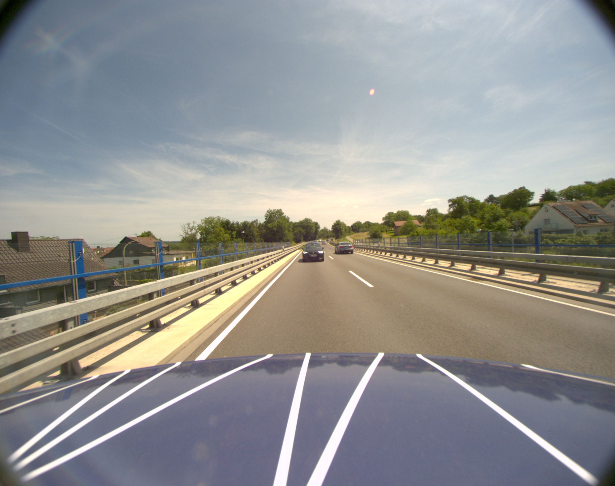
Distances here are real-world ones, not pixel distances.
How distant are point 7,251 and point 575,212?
7916 cm

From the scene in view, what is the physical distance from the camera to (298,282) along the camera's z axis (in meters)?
9.19

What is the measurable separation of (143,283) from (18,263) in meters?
19.0

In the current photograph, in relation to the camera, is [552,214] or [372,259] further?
[552,214]

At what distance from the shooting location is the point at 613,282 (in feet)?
15.5

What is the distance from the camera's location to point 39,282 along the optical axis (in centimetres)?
1562

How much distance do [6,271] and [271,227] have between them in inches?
1920

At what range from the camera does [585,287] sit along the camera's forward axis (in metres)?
5.82

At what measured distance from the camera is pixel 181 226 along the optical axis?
3055 inches

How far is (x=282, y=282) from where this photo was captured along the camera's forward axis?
9086 mm

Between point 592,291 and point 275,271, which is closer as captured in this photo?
point 592,291

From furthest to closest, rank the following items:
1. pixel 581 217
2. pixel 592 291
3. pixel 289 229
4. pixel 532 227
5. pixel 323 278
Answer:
1. pixel 289 229
2. pixel 532 227
3. pixel 581 217
4. pixel 323 278
5. pixel 592 291

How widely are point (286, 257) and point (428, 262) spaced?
43.2ft

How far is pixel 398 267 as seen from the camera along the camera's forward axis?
12201 millimetres

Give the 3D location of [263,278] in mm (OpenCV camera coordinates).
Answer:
(-2075, 1509, 9879)

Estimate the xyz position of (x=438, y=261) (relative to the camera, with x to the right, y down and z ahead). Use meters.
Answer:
(7.00, 0.88, 11.64)

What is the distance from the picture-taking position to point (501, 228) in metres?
41.6

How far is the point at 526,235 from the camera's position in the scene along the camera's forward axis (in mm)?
48093

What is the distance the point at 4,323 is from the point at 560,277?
25402 mm

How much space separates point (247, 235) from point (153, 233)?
161 feet

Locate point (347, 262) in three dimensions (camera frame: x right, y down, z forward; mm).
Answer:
(2872, 1286, 15933)

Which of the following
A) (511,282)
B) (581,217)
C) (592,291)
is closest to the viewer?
(592,291)

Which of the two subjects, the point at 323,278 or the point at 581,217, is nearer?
the point at 323,278
